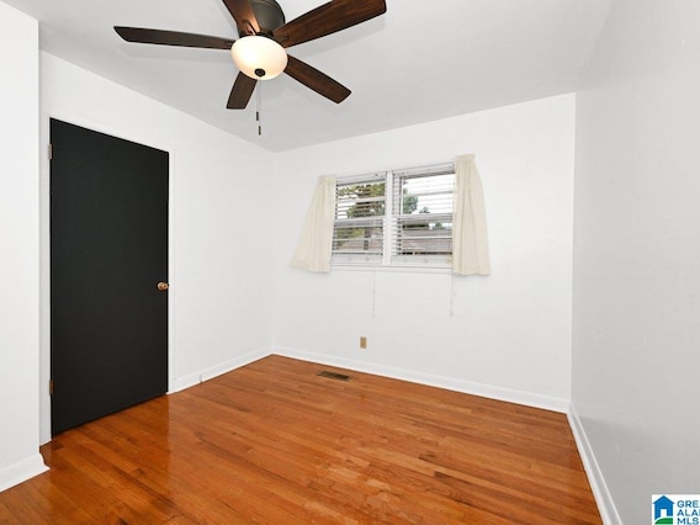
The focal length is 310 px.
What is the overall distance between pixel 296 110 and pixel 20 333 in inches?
101

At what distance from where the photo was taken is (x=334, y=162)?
3.69 metres

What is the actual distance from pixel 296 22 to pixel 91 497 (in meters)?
2.57

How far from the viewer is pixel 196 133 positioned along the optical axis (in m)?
3.05

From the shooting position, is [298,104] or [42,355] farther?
[298,104]

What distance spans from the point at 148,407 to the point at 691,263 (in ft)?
11.1

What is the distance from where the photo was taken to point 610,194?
5.66 feet

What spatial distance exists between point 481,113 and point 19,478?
4217mm

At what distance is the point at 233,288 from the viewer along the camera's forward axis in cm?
349

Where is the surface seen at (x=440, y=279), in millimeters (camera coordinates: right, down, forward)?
(883, 163, 3137)

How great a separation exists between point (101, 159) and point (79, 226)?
54cm

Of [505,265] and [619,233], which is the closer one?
[619,233]

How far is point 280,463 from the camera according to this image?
1909 millimetres

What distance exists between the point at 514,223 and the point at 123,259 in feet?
11.0

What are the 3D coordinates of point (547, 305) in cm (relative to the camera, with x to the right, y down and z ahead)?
(166, 36, 273)

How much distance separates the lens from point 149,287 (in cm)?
266

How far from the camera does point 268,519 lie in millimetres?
1497

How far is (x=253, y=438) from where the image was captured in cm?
218

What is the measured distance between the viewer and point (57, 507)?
1.52 meters

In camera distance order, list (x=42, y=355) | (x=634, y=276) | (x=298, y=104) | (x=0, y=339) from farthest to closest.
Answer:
(x=298, y=104) → (x=42, y=355) → (x=0, y=339) → (x=634, y=276)

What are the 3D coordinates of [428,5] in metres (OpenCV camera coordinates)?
(0.42, -1.39, 1.71)

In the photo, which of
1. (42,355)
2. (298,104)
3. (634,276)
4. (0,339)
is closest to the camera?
(634,276)

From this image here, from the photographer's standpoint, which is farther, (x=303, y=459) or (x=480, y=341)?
(x=480, y=341)
